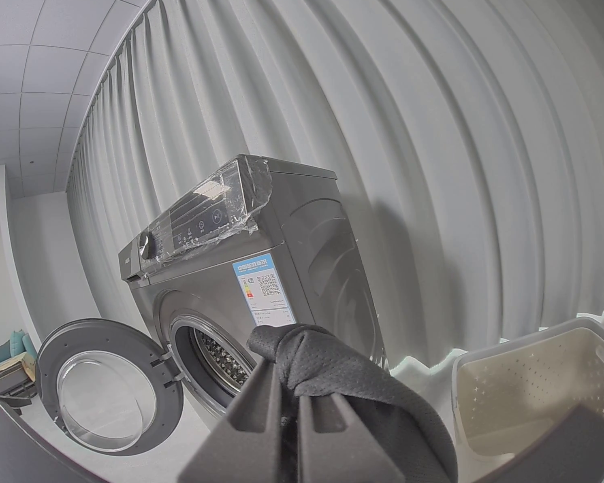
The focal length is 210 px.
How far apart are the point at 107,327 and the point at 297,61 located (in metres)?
1.122

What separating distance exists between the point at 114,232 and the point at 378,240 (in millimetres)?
2181

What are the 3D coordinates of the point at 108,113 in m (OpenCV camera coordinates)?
(-1.780, -1.216, 1.279)

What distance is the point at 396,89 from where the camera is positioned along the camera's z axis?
0.608 m

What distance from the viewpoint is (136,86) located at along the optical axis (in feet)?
3.394

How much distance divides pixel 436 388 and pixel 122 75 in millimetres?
2928

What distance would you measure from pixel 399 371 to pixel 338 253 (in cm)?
72.7

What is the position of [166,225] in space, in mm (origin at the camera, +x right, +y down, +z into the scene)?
(-246, -30, 338)

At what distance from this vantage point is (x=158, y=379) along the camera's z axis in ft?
1.485

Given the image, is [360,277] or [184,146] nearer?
[360,277]

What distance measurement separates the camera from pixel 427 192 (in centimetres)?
67.0

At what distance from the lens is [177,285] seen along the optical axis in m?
0.365

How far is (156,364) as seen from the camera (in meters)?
0.464

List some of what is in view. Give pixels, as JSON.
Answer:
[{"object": "cream basket", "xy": [544, 384]}, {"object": "black garment", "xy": [349, 376]}]

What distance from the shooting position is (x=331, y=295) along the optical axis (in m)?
0.350

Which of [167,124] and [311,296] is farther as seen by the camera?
[167,124]

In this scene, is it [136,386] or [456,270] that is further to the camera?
[456,270]

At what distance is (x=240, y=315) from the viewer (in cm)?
30.1
